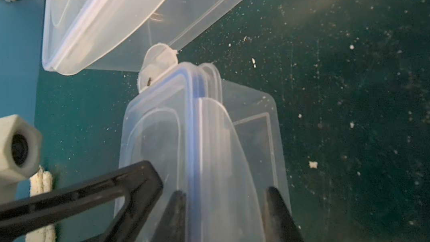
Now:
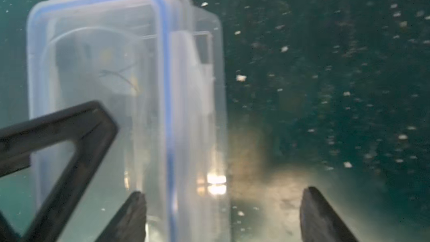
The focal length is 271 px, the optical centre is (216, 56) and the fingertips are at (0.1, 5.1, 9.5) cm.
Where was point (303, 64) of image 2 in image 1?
[377, 139]
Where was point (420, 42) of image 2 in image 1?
out of view
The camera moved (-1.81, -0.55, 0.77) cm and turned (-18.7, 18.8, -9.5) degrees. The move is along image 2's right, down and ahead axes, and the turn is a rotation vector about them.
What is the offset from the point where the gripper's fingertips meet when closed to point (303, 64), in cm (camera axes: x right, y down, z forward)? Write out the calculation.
Match in image 1: (377, 139)
Lens distortion: small
Without the rotation = (377, 139) rotated by (18.7, -18.8, 9.5) degrees = (262, 58)
Parallax in x = 262 − 303 = -41 px
Pixels from centre = 262 − 216 = 46 px
Depth = (focal length × move right − pixels from centre × move ahead) / parallax = (271 × (-1.81) − 46 × 0.77) / (-41) = (-490.51 − 35.42) / (-41) = -525.93 / (-41) = 12.8 cm
Right of the camera = (x − centre x) × depth / focal length = (303 − 216) × 12.8 / 271 = 4.1 cm
Down from the camera = (y − centre y) × depth / focal length = (64 − 56) × 12.8 / 271 = 0.4 cm
Offset = (right, down, depth) − fingertips = (4.1, 0.4, 12.8) − (0.1, 5.1, 9.5) = (4.0, -4.7, 3.3) cm
Between the fingers? no
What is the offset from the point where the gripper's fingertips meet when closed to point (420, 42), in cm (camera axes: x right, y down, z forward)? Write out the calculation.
Match in image 1: out of view, so can't triangulate
Estimated depth ≈ 10.9 cm
Right of the camera = (x − centre x) × depth / focal length = (420 − 216) × 10.9 / 271 = 8.2 cm
Down from the camera = (y − centre y) × depth / focal length = (42 − 56) × 10.9 / 271 = -0.6 cm
Offset = (right, down, depth) − fingertips = (8.2, -0.6, 10.9) − (0.1, 5.1, 9.5) = (8.1, -5.7, 1.4) cm
Between the fingers? no
